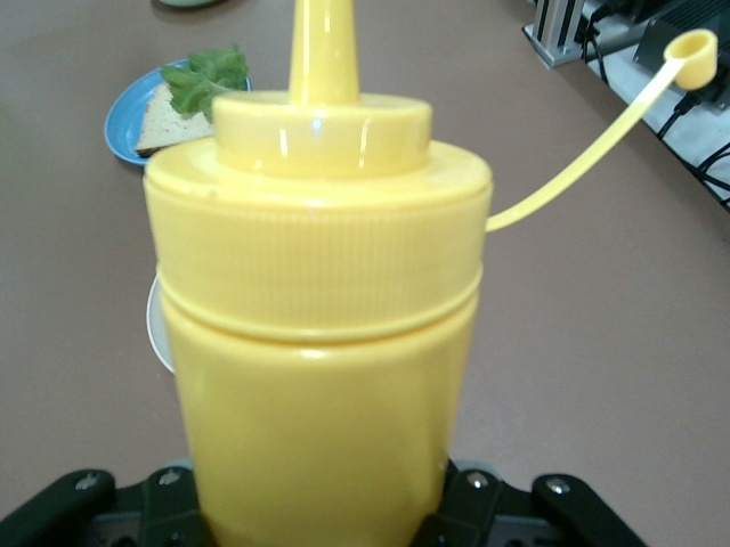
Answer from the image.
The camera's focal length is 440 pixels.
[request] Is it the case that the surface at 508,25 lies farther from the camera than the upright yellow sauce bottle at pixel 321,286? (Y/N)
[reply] Y.
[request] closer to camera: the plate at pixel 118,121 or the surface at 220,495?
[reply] The surface at 220,495.
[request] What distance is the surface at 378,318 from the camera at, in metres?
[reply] 0.068 m.
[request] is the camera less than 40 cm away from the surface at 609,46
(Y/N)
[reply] N.
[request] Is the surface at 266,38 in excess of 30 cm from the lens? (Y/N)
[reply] Y.
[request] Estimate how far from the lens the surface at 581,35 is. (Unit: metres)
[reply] 0.557 m.
